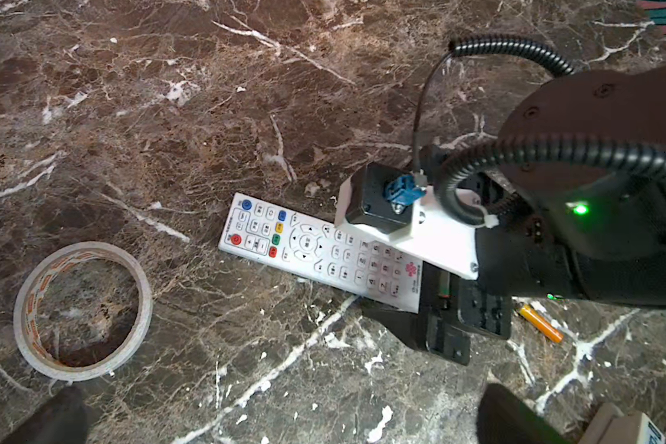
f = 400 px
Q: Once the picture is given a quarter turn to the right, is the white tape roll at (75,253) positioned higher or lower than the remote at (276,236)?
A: higher
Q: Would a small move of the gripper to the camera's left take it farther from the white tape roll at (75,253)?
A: no
